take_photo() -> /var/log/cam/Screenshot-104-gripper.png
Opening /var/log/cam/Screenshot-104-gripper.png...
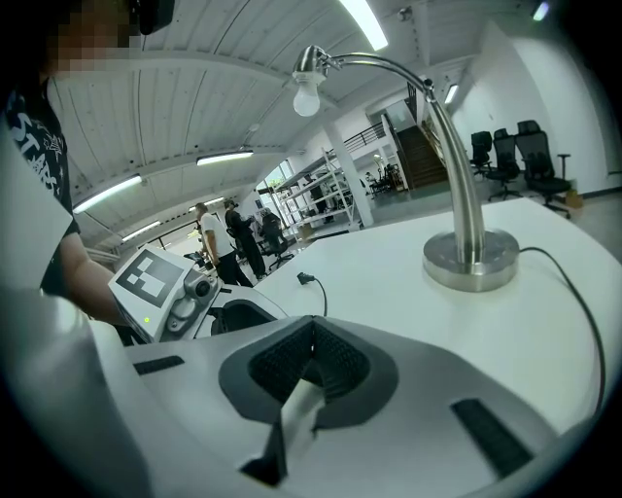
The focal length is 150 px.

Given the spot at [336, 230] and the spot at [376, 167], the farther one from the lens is the spot at [376, 167].
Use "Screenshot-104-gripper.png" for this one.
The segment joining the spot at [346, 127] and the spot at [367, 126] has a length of 2.3 feet.
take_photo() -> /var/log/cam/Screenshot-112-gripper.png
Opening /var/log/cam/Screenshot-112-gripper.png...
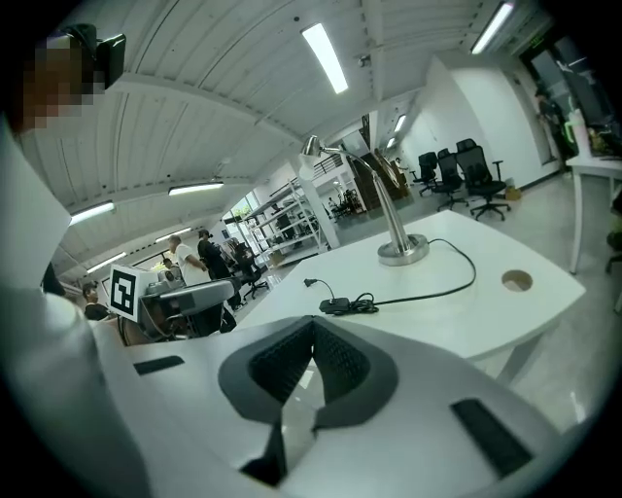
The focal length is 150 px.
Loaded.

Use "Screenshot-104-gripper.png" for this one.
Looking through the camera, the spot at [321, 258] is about 1.6 feet away.
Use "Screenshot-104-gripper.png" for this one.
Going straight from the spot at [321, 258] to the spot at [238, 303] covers 1.1 feet.
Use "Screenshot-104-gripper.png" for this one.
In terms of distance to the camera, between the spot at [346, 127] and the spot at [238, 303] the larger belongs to the spot at [346, 127].
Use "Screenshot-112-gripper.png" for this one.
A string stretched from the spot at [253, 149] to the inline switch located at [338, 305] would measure 11.8 feet.
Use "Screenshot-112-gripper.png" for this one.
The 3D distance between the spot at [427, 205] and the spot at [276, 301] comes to 13.0 feet.
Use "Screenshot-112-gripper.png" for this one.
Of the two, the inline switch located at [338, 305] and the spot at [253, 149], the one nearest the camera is the inline switch located at [338, 305].
